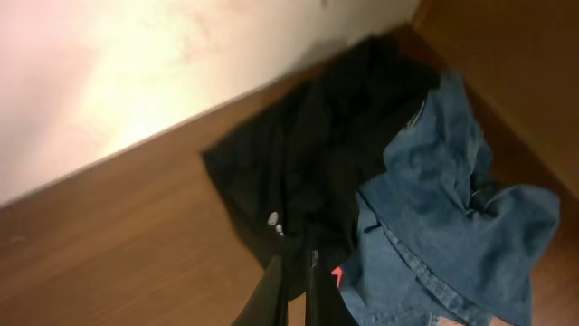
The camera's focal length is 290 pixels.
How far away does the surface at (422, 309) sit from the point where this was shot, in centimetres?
Maybe 39.3 cm.
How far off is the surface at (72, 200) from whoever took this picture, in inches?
The surface at (72, 200) sits about 18.7 in away.
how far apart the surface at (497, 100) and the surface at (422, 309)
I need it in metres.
Approximately 0.395 m.
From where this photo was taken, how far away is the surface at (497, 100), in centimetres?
I'd estimate 53.0 cm.
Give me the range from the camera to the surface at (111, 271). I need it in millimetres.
Looks like 432 mm.
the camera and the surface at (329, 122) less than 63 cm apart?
yes
